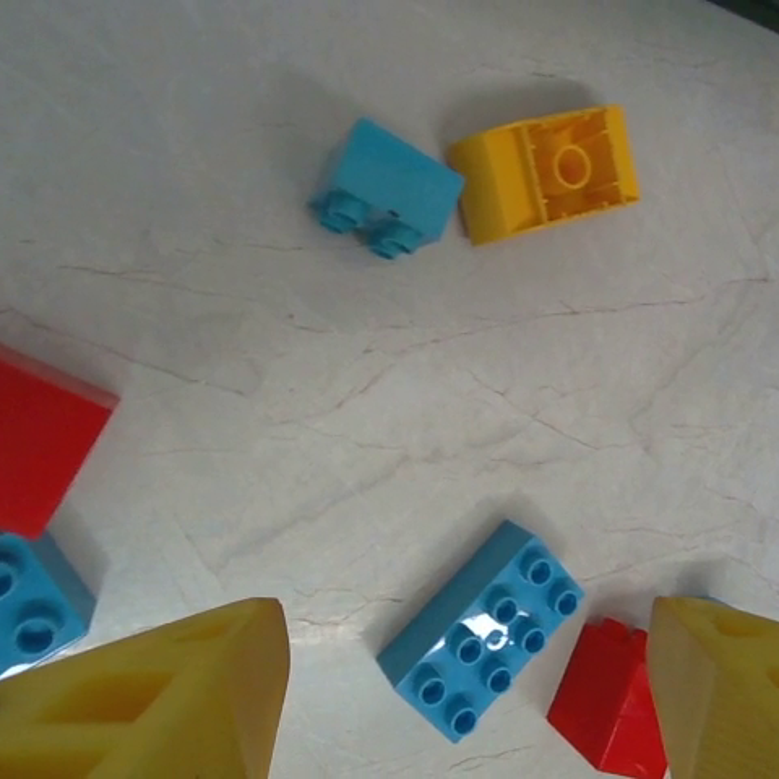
The arm's lateral step to align the jaws with the narrow blue brick seen at <21, 604> is 103mm left.
Ignoring sideways offset, the narrow blue brick seen at <21, 604> is ahead of the fingertips along the gripper's pointing direction by 42mm.
